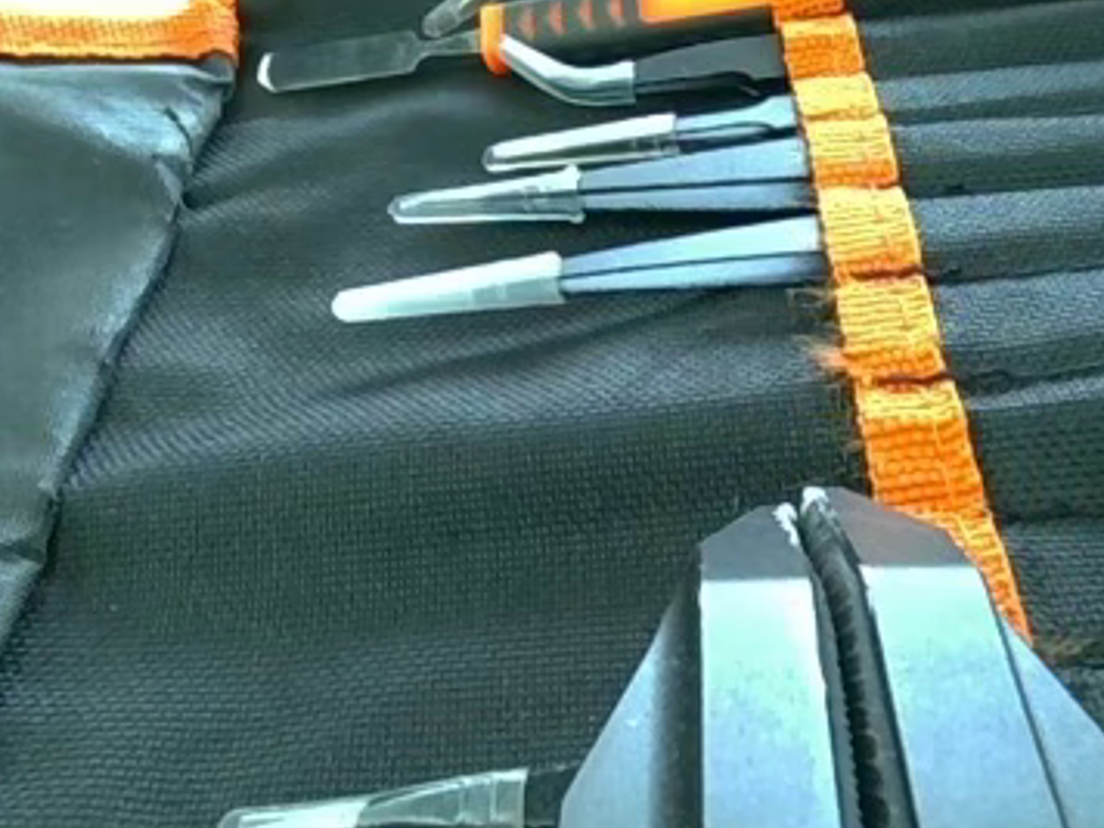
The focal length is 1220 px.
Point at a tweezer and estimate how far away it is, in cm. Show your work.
Location: (779, 252)
Opposite edges: (336, 314), (819, 248)
Span in pixels = sqrt((819 - 336)^2 + (314 - 248)^2) = 487 px
Physical span: about 5.8 cm
Depth = focal length * physical span / span in pixels = 1220 * 5.8 / 487 = 14.5 cm
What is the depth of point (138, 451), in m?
0.13
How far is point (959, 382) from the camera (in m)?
0.12
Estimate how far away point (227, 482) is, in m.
0.13
